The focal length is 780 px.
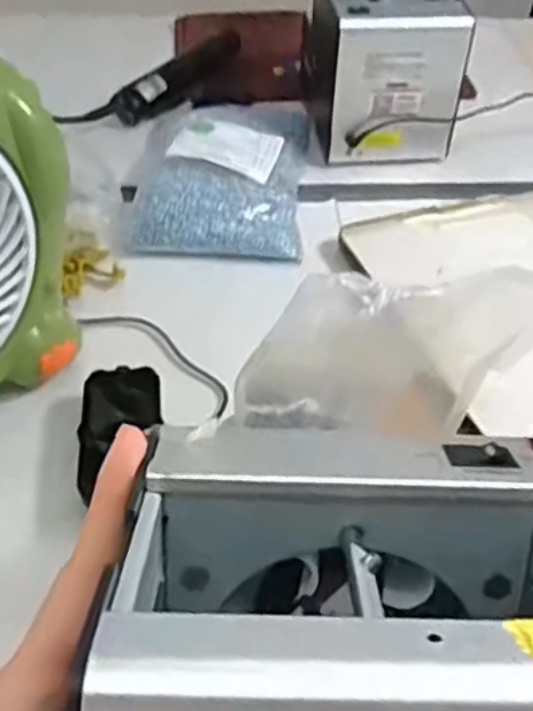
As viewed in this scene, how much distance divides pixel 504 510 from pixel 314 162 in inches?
23.68

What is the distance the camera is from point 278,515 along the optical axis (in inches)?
9.02

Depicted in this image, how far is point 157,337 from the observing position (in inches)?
23.68

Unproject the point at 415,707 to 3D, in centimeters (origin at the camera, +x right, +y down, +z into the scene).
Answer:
(2.9, 6.9, 15.1)

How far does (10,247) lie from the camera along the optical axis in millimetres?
497

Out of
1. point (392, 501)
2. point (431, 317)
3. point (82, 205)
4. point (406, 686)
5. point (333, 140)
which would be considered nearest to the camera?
point (406, 686)

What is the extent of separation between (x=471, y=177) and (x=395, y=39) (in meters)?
0.162

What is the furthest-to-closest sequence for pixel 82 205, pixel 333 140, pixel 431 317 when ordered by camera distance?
pixel 333 140 > pixel 82 205 > pixel 431 317

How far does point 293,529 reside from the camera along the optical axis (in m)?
0.230

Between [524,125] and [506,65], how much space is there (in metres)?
0.203

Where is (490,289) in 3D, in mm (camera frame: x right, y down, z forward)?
(114, -34, 391)

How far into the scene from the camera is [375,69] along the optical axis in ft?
2.309

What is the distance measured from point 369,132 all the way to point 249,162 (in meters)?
0.127

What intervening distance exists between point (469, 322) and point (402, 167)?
414 mm

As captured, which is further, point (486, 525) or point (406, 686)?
point (486, 525)

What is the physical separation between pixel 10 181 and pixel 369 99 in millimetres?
376

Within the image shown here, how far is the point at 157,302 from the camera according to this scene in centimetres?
64.3

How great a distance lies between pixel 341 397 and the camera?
0.432 m

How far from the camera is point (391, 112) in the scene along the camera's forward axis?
0.730 meters

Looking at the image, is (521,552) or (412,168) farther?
(412,168)

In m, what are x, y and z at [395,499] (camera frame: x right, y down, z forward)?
(0.038, 0.042, 0.225)

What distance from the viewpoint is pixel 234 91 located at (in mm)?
851

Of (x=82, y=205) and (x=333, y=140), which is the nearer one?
(x=82, y=205)
